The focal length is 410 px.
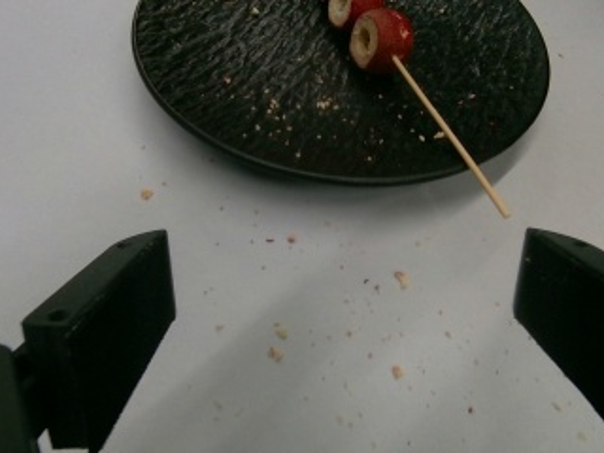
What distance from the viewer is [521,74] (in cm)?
19.9

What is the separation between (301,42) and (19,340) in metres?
0.184

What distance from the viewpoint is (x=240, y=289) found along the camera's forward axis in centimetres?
15.6

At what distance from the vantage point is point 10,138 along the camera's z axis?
185 mm

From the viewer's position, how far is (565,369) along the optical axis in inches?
3.25

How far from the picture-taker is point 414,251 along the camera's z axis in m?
0.169

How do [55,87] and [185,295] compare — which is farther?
[55,87]

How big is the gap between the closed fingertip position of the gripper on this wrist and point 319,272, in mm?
49

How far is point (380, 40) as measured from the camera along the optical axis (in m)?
0.187

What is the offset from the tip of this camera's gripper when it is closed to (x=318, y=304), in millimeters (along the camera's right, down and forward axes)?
(-4, 22, 41)

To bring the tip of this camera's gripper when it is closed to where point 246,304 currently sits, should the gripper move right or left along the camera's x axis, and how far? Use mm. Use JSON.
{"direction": "left", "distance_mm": 30}

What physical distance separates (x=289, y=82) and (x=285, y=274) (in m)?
0.098

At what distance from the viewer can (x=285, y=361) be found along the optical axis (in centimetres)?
14.3

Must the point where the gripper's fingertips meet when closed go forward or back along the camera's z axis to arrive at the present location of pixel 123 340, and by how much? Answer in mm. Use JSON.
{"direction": "back", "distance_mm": 40}

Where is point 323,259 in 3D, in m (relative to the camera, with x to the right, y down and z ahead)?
(0.009, 0.013, 0.164)

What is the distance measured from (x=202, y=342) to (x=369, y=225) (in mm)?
81

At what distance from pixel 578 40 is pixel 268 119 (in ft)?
0.690

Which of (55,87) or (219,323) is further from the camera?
(55,87)

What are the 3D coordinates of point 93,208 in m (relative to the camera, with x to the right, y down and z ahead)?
(-0.086, -0.007, 0.169)

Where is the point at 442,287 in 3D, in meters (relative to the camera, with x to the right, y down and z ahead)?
(0.055, 0.024, 0.161)

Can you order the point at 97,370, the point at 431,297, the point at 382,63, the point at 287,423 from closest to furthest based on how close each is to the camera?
the point at 97,370 < the point at 287,423 < the point at 431,297 < the point at 382,63

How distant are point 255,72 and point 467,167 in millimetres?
109

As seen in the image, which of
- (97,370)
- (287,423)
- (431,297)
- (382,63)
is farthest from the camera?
(382,63)

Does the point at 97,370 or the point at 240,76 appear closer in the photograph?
the point at 97,370

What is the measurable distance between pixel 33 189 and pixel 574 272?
0.192 meters

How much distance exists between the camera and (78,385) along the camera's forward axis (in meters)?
0.061

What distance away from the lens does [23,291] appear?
0.149m
